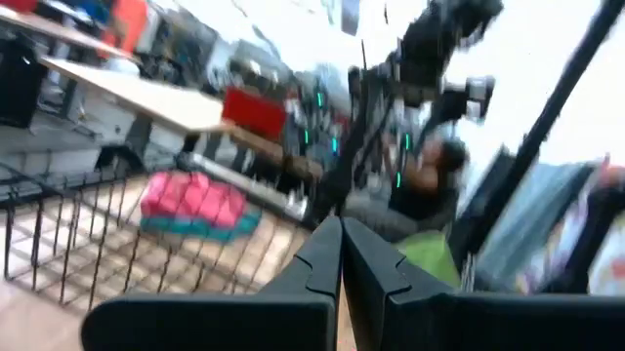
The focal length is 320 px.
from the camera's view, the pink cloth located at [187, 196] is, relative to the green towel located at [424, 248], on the left.
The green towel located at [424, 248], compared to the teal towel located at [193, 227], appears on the right side in the image.
